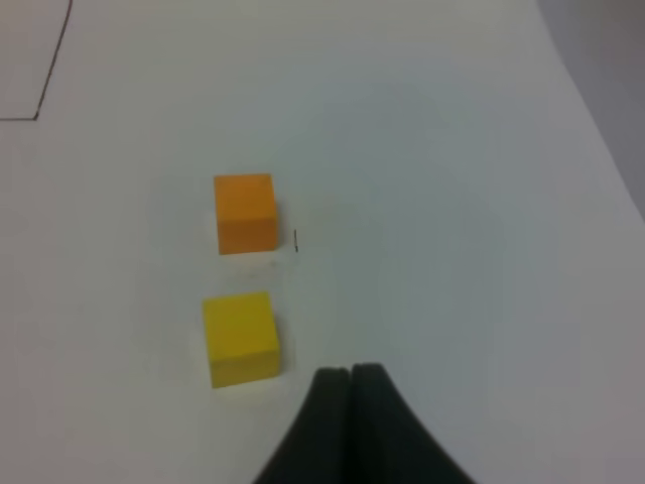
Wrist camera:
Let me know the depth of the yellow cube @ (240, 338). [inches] About 14.2 inches
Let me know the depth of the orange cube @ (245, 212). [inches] About 16.4 inches
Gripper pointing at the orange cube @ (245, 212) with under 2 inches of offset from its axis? No
